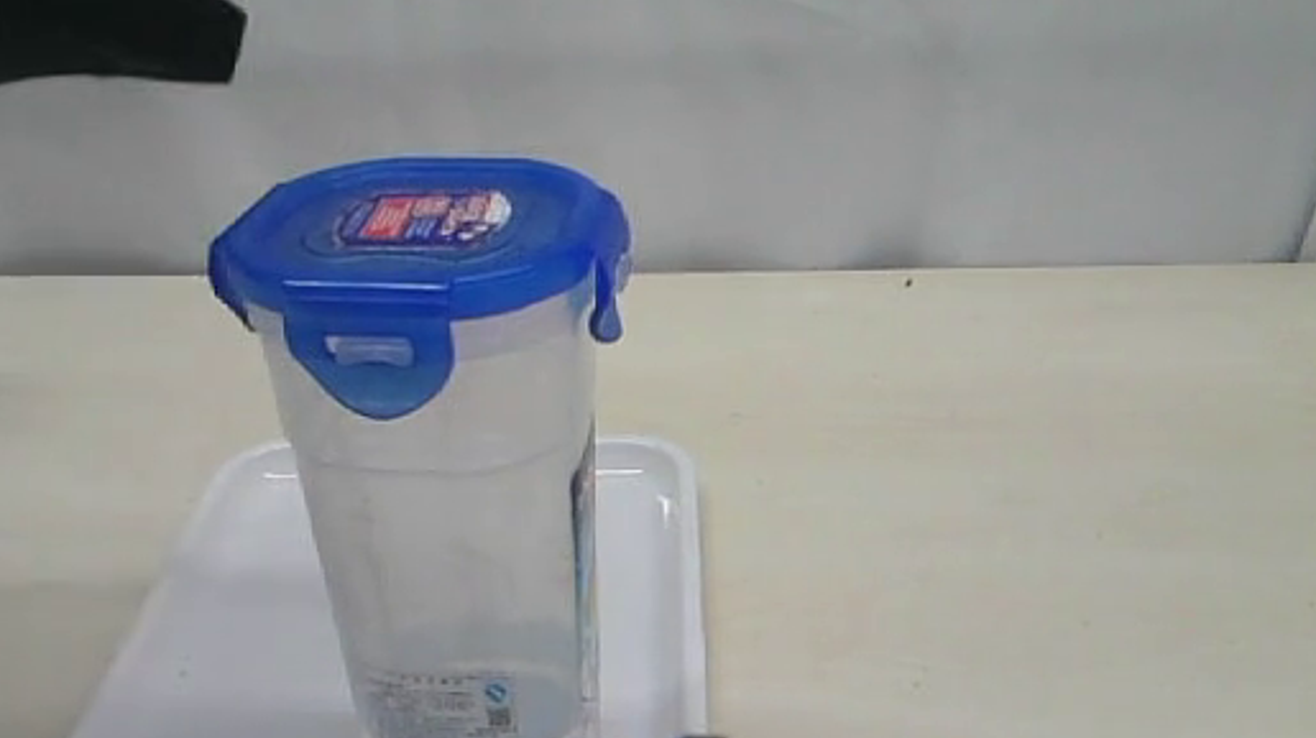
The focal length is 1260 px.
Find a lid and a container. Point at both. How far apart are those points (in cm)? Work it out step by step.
Lid: pixel (394, 248), depth ≈ 24.7 cm
Container: pixel (425, 297), depth ≈ 23.3 cm
Offset across the image ≈ 1.5 cm
Depth offset = 24.7 - 23.3 = 1.4 cm
Straight-line distance = sqrt(offset across the image^2 + depth offset^2) = sqrt(1.5^2 + 1.4^2) = 2.1 cm
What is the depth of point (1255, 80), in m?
0.610
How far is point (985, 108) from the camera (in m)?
0.626
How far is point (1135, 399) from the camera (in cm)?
56.4
